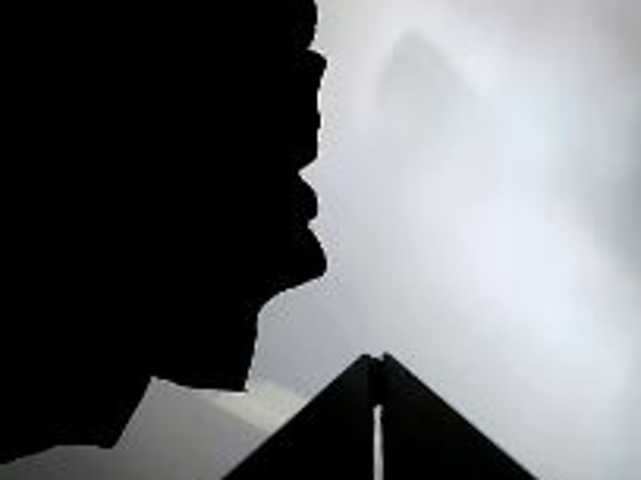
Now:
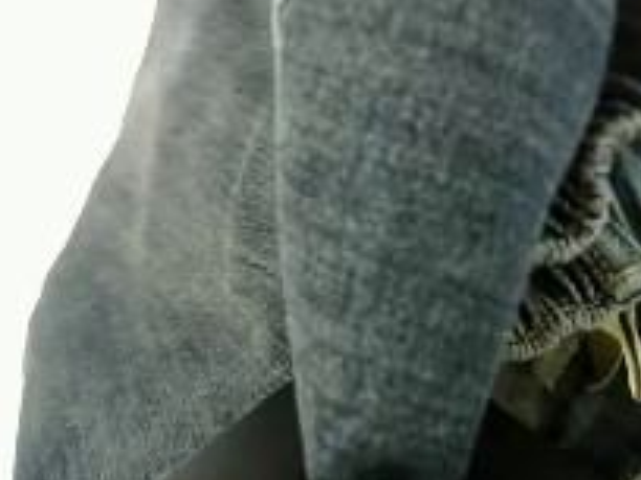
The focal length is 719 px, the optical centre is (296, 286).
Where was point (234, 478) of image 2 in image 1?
on the gripper
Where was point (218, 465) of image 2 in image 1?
on the gripper
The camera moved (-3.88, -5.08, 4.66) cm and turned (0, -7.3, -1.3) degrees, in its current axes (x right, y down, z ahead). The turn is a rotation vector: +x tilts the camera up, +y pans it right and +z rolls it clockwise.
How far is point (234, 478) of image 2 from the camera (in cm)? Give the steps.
In image 1: it moves with the camera, so can't triangulate
Estimated depth ≈ 10.6 cm
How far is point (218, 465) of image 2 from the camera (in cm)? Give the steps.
In image 1: it moves with the camera, so can't triangulate
Estimated depth ≈ 11.0 cm
